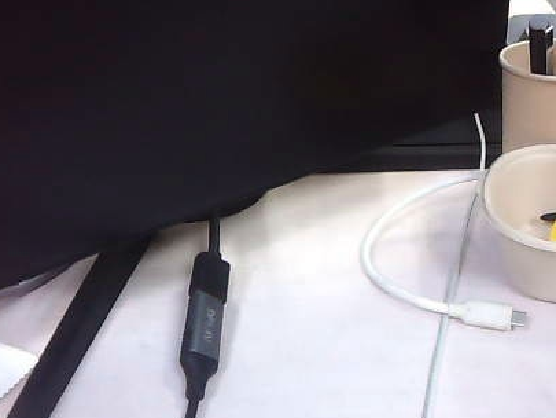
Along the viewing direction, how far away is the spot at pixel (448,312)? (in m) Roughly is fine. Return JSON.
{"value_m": 0.32}
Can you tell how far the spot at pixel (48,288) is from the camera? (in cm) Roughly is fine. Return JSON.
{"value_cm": 37}
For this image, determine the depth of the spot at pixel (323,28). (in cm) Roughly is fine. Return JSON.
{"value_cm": 33}
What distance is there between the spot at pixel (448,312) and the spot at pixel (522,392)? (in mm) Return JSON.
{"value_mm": 58}
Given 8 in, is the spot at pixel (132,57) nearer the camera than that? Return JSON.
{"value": false}
